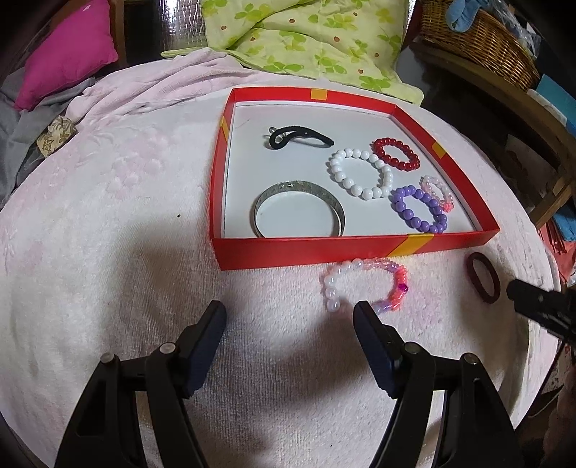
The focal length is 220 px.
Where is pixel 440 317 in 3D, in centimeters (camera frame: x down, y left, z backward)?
(5.1, -11.0, -12.6)

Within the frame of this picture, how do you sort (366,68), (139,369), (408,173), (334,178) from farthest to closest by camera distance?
(366,68), (408,173), (334,178), (139,369)

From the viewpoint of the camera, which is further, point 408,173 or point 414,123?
point 414,123

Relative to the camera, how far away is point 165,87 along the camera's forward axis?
1.005ft

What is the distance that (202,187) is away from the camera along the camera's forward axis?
0.570 ft

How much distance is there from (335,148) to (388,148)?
3.08 inches

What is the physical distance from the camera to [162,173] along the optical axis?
0.180 metres

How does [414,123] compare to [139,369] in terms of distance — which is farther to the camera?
[414,123]

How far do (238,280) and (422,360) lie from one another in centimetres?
10.6

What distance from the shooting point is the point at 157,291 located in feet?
0.391

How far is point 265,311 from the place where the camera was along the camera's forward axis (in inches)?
4.79

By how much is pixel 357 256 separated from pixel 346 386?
8.0 cm

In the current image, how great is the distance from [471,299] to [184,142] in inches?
12.83

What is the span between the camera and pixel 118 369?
2.24 inches

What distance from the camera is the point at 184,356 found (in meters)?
0.069

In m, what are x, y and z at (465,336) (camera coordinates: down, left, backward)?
(0.068, -0.135, -0.117)

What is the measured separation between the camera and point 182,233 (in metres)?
0.146
